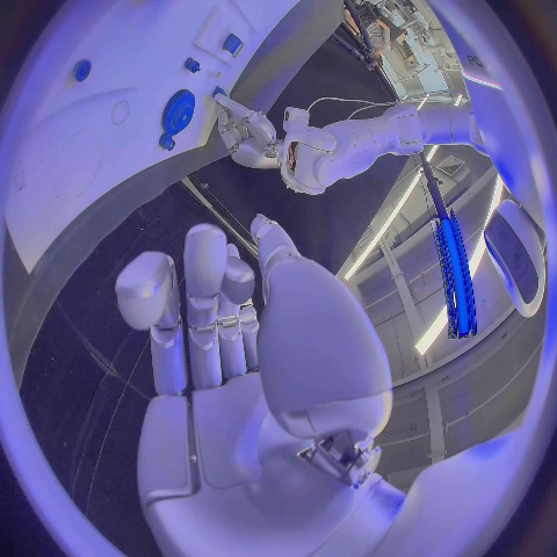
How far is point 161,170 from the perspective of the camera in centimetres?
23.2

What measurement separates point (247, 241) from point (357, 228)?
104.2 centimetres

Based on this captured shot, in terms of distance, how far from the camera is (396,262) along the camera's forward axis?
83.97 inches

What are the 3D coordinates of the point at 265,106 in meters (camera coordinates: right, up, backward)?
(-0.029, 0.524, -0.459)

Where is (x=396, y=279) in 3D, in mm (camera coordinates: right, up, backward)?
(1949, -15, -2022)

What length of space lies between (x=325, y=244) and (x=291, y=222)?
36.7 cm

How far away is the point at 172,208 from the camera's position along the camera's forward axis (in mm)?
670

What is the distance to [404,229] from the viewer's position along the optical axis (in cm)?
259.2

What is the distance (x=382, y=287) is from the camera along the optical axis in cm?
249.8

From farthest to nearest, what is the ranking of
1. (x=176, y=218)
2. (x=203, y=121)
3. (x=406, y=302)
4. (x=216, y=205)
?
(x=406, y=302) > (x=216, y=205) > (x=176, y=218) > (x=203, y=121)

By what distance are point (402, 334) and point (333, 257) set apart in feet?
5.917

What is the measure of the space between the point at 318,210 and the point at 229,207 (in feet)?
2.374

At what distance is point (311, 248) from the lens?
4.548 ft

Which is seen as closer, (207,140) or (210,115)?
(210,115)

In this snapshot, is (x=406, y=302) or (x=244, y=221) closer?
(x=244, y=221)

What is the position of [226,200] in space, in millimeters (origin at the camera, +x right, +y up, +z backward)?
(-318, 431, -1005)

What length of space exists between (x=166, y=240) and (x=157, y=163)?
0.531 metres

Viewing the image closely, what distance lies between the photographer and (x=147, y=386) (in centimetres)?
48.5

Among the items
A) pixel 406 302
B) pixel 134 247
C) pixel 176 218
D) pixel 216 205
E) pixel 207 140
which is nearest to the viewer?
pixel 207 140

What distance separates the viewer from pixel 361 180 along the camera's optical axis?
113.8cm

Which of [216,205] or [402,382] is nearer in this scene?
[216,205]

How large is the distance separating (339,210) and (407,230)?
8.694ft

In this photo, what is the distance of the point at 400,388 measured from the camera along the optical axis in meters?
1.250
